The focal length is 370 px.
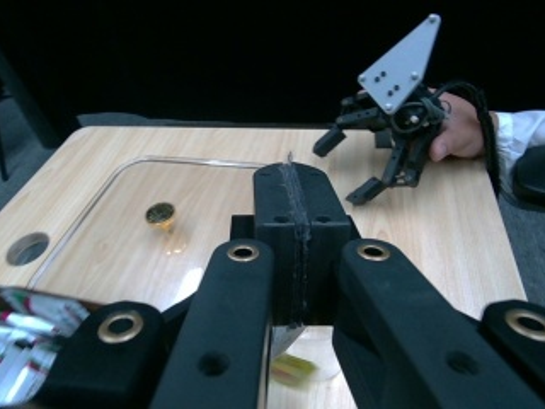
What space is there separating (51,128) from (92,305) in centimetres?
134.5

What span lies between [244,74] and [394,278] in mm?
1230

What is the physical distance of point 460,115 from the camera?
15.54 inches

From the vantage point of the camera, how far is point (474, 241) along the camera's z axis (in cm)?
37.1

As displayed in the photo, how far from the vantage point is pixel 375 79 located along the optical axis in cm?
34.7

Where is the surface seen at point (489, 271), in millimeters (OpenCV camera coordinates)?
(201, 62, 346)

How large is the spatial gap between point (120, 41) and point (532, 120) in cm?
123.4

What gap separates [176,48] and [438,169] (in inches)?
40.47

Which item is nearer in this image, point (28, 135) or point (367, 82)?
point (367, 82)

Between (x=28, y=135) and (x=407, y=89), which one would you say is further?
(x=28, y=135)

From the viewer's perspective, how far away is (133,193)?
474mm

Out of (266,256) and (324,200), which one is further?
(324,200)

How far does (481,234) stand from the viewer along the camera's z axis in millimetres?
377

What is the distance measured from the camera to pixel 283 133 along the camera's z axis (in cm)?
53.1

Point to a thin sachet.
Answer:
[292,368]

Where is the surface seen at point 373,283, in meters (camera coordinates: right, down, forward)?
(0.019, 0.015, 0.069)

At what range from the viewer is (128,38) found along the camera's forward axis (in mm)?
1214

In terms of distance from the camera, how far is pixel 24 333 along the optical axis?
26.8cm
